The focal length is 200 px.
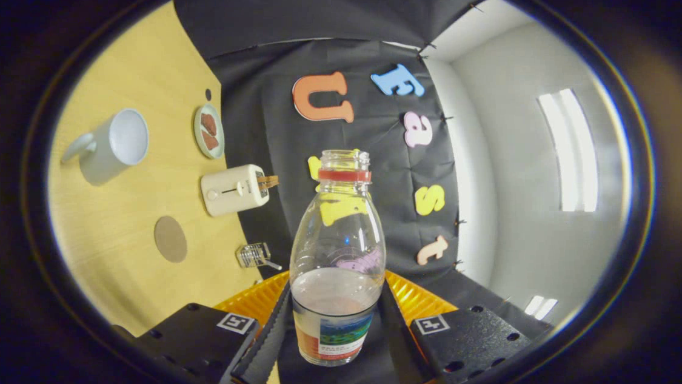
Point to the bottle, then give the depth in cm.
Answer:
(337, 259), 9.9 cm

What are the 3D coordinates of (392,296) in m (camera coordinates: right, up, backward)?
(0.031, -0.071, -0.100)

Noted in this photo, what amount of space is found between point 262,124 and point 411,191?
2.920ft

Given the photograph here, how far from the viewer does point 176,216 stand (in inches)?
12.13

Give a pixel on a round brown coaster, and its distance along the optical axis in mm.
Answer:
(170, 239), 263 mm

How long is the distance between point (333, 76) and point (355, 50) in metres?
0.303

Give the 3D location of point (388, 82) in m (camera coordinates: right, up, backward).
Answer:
(0.297, 0.771, -1.019)

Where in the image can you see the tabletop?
(125,259)

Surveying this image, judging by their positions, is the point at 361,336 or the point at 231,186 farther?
the point at 231,186

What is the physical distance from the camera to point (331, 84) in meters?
0.902

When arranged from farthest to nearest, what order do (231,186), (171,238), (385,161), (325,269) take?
(385,161), (231,186), (171,238), (325,269)

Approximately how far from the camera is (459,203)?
1.347m

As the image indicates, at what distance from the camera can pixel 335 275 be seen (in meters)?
0.098

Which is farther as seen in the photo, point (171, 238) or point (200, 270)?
point (200, 270)

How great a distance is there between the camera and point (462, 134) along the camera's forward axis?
1.362 metres

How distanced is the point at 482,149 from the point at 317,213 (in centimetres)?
200.0

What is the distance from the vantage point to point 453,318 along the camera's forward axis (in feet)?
0.205

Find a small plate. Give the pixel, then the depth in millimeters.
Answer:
[209,130], 546 millimeters

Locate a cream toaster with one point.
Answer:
[234,189]

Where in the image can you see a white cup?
[108, 145]

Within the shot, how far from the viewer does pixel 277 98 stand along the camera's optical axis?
2.665 ft

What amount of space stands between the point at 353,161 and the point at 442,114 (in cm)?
142.1

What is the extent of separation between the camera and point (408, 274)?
1138mm
